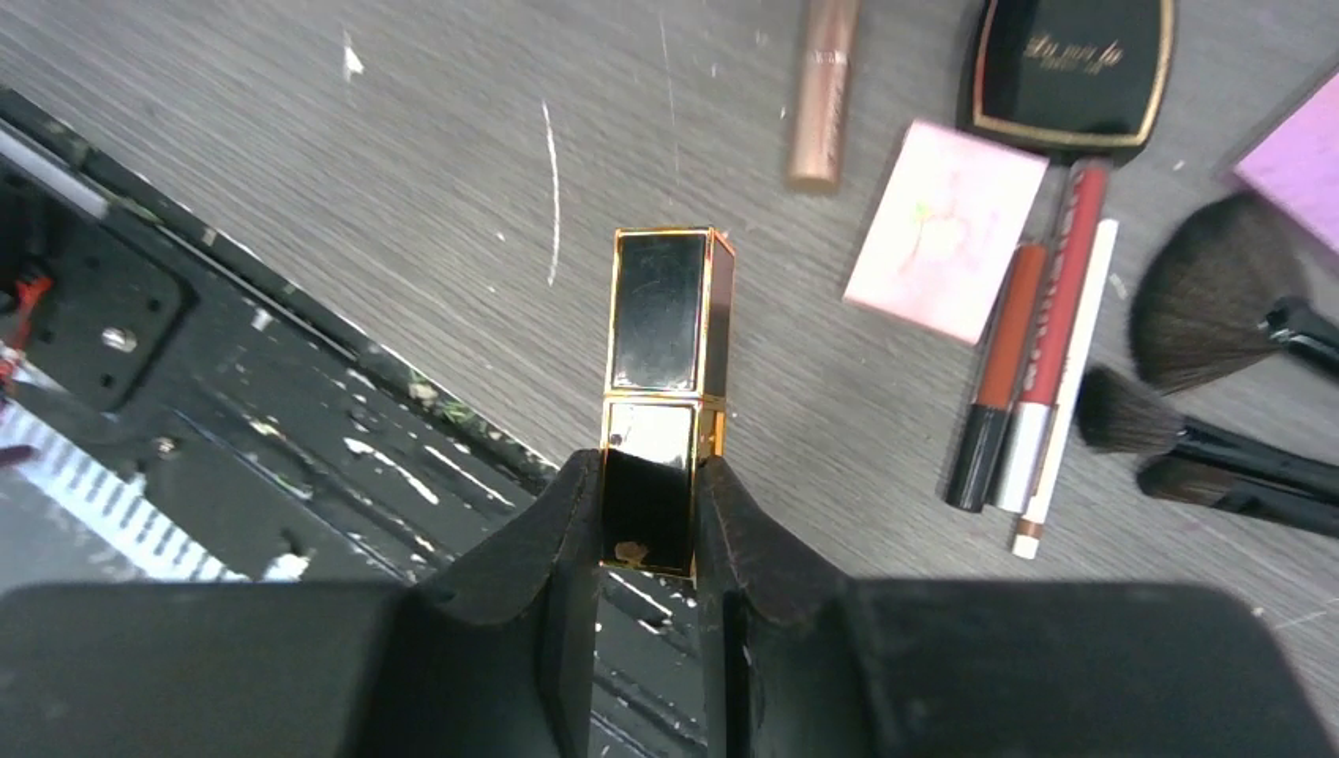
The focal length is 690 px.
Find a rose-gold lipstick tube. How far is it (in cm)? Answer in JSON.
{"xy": [829, 40], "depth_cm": 27.1}
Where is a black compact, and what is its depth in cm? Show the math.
Pixel: (1071, 56)
Edge pixels: (964, 75), (1165, 81)
Size in the image = sqrt((1165 - 964)^2 + (81 - 75)^2) = 201 px
True size: about 6.8 cm
Depth = focal length * true size / size in the image = 690 * 6.8 / 201 = 23.3 cm
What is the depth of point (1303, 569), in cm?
23.6
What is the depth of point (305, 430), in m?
0.30
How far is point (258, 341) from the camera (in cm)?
30.5
